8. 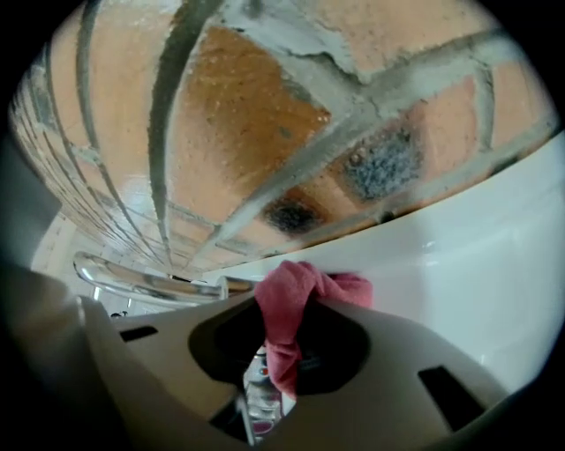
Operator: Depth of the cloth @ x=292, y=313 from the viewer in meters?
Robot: 0.081 metres
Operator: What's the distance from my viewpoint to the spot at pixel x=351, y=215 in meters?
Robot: 0.083 metres
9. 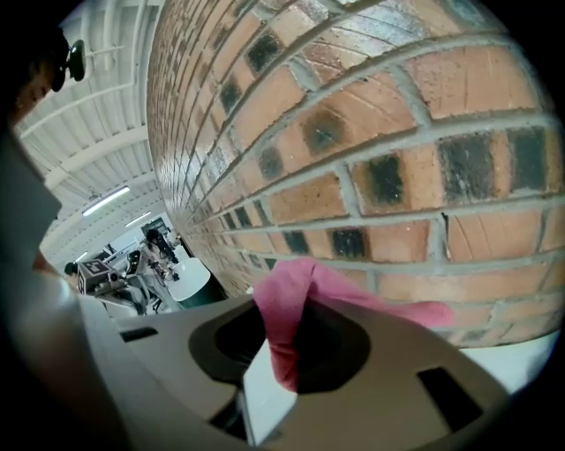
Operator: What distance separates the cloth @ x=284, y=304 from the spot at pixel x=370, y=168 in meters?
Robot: 0.125 metres
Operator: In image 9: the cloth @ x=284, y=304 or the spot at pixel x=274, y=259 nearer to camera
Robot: the cloth @ x=284, y=304
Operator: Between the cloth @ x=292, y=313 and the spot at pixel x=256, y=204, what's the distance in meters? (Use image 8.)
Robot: 0.077 metres
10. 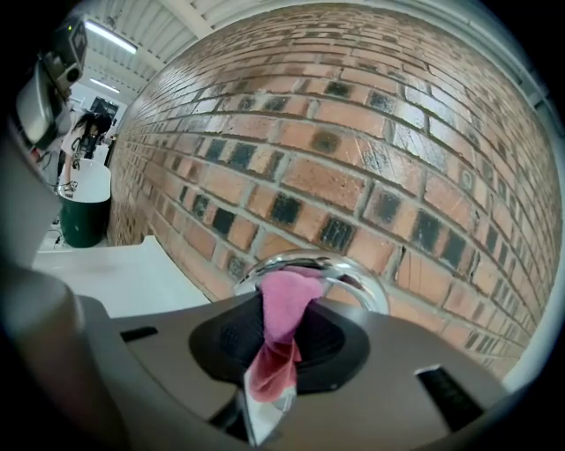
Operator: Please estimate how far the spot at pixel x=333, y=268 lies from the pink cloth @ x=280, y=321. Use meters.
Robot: 0.054 metres
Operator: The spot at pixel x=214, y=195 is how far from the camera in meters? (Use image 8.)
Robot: 0.075 metres
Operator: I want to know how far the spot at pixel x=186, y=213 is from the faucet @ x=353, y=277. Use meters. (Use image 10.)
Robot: 0.325 metres
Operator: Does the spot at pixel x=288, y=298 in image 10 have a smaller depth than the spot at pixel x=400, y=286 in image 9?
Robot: yes
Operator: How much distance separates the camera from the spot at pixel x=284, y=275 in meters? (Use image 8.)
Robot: 0.093 metres
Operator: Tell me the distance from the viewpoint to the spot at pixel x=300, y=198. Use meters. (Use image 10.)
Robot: 0.185 metres
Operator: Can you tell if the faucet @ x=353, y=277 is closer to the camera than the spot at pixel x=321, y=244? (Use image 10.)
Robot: yes
